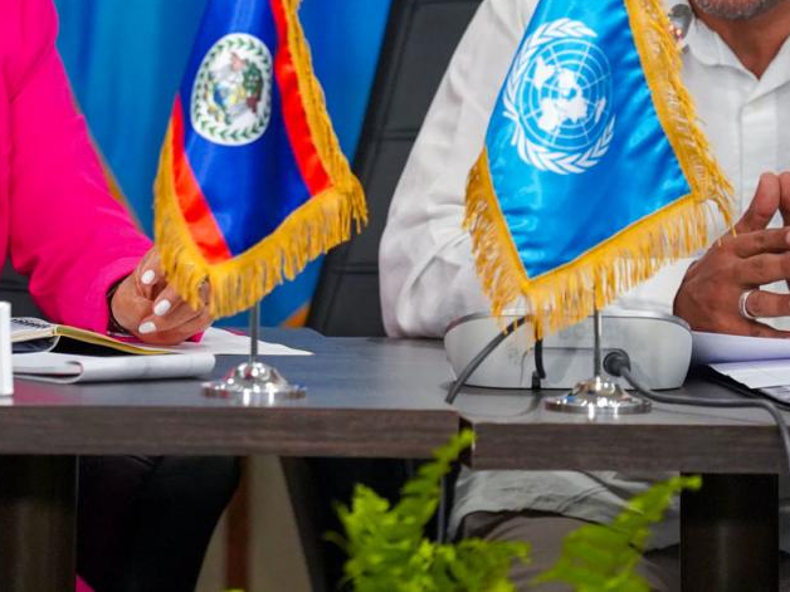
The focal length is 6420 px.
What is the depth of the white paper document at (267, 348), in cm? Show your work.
Edges: (200, 339), (308, 357)
Actual size ≈ 8.4 cm
Size in pixels = √((308 - 200)² + (357 - 339)²) = 109 px
Depth = focal length · actual size / size in pixels = 6420 · 8.4 / 109 = 494.8 cm
